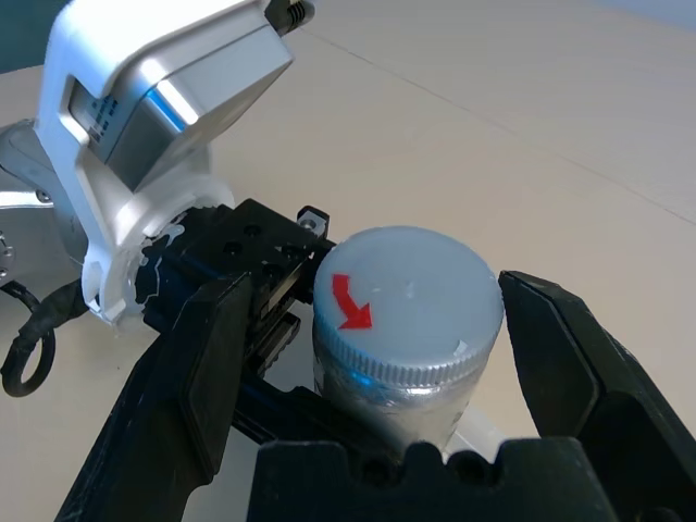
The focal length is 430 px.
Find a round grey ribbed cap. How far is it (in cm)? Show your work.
Position in the image: (409, 301)
Edge pixels: (314, 306), (501, 306)
Span in pixels = 501 - 314 = 187 px
Real span ~ 4.9 cm
Depth = focal length * real span / span in pixels = 430 * 4.9 / 187 = 11.3 cm
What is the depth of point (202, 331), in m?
0.087
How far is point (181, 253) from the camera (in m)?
0.133
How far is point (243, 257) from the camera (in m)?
0.137
